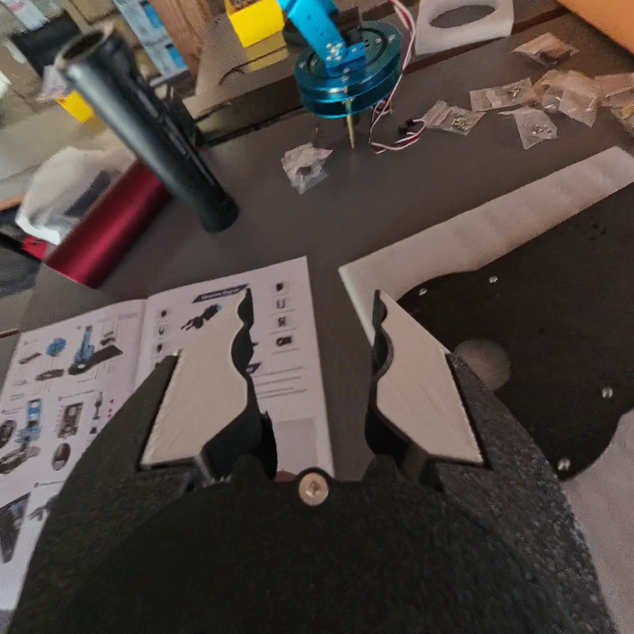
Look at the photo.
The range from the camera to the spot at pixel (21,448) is 29 centimetres.
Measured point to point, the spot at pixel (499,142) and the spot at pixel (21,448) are 62 centimetres apart.
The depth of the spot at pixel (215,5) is 264 centimetres.
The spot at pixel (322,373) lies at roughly 24 centimetres from the camera.
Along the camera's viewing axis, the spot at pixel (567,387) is 18 centimetres out.
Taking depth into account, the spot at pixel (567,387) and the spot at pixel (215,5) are 416 centimetres apart.
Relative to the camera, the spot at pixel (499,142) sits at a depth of 29 centimetres.
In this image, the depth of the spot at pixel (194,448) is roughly 6 centimetres.
